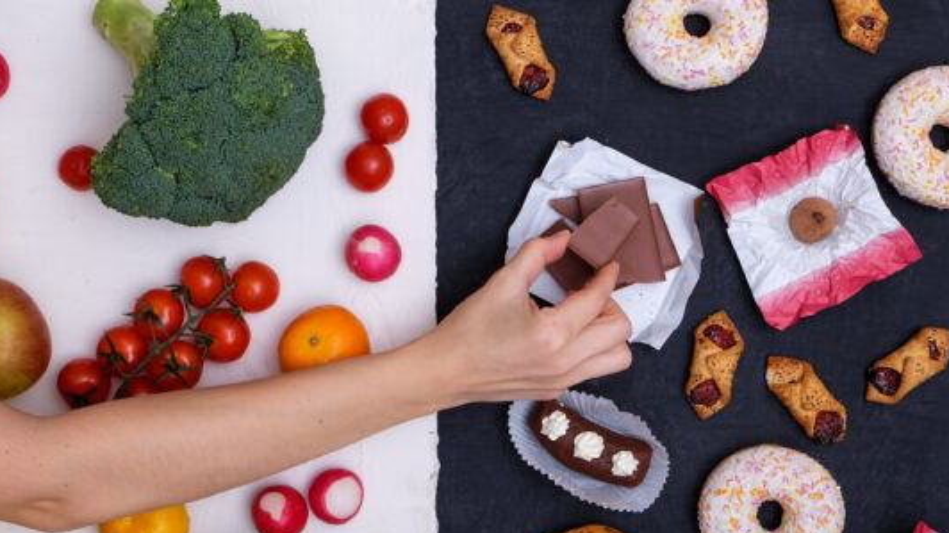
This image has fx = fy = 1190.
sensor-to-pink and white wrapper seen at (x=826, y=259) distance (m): 0.72
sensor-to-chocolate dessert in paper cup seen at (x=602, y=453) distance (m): 0.69
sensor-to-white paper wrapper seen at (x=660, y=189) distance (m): 0.72
